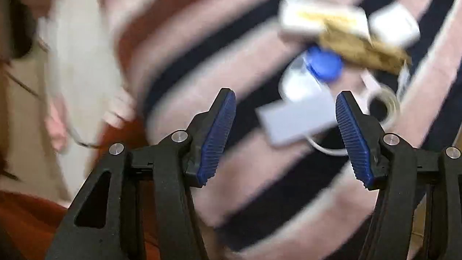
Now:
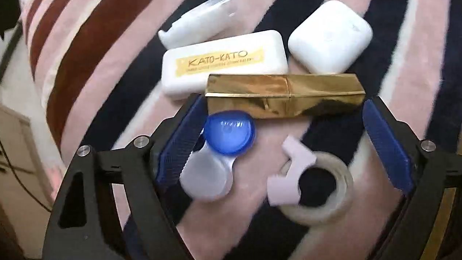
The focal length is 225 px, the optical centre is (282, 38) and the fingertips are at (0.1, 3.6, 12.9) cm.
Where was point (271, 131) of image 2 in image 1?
[351, 72]
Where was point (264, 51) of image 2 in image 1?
[356, 21]
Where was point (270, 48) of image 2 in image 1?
[360, 20]
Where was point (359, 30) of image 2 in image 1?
[413, 28]
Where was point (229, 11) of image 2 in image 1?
out of view
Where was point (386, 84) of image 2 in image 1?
[421, 66]
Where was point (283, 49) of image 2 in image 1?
[367, 24]
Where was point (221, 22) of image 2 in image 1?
out of view
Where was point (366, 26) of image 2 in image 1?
[417, 28]
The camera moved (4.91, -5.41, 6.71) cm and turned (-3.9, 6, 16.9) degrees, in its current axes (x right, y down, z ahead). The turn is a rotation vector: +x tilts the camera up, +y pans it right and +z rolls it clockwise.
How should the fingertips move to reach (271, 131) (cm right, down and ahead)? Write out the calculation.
Match in image 1: (351, 72)
Lens distortion: small
With the camera's turn undone = (351, 72) rotated by (3.9, -6, -16.9) degrees = (330, 39)
Shift in y = 39 - 131 = -92 px
Pixels from centre = 39 - 38 = 1 px
Depth = (focal length × move down - pixels from centre × move ahead) / shift = (225 × (-5.41) - 1 × 6.71) / (-92) = (-1217.25 - 6.71) / (-92) = -1223.96 / (-92) = 13.3 cm
Right of the camera ≈ -0.7 cm
Down from the camera ≈ 5.9 cm
From the fingertips = (right, down, depth) - fingertips = (-0.7, 5.9, 13.3) - (0.1, 3.6, 12.9) = (-0.8, 2.3, 0.4) cm
If I closed now, would that point be between the fingertips? no
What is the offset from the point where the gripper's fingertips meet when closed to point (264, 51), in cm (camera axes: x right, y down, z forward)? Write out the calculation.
Match in image 1: (356, 21)
Lens distortion: small
With the camera's turn undone = (356, 21) rotated by (3.9, -6, -16.9) degrees = (321, -11)
Shift in y = -11 - 51 = -62 px
Pixels from centre = -11 - 38 = -49 px
Depth = (focal length × move down - pixels from centre × move ahead) / shift = (225 × (-5.41) - (-49) × 6.71) / (-62) = (-1217.25 - (-328.79)) / (-62) = -888.46 / (-62) = 14.3 cm
Right of the camera = (x - centre x) × depth / focal length = (264 - 282) × 14.3 / 225 = -1.1 cm
Down from the camera = (y - centre y) × depth / focal length = (51 - 38) × 14.3 / 225 = 0.8 cm
From the fingertips = (right, down, depth) - fingertips = (-1.1, 0.8, 14.3) - (0.1, 3.6, 12.9) = (-1.2, -2.8, 1.4) cm
If I closed now, would that point be between the fingertips? no
